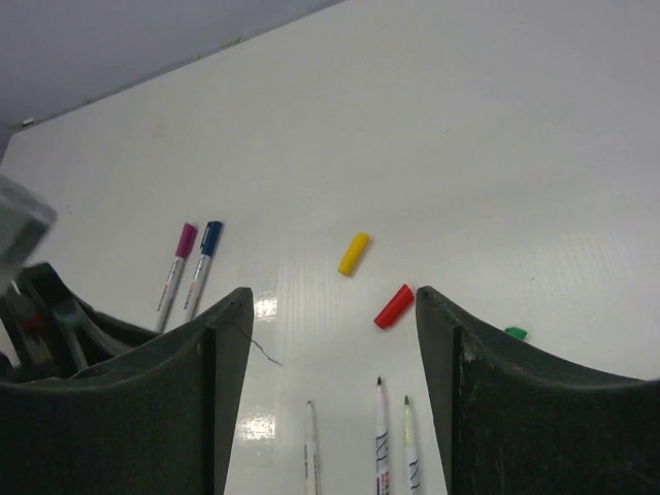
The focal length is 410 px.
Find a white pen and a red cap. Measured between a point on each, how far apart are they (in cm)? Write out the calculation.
White pen: at (310, 479), depth ≈ 31.5 cm
Red cap: at (399, 303), depth ≈ 33.6 cm
Difference in the image plane ≈ 15.3 cm
Depth difference = 33.6 - 31.5 = 2.1 cm
Distance = √(difference in the image plane² + depth difference²) = √(15.3² + 2.1²) = 15.4 cm
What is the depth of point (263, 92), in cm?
51.8
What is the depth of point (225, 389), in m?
0.11
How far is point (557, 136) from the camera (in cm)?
34.6
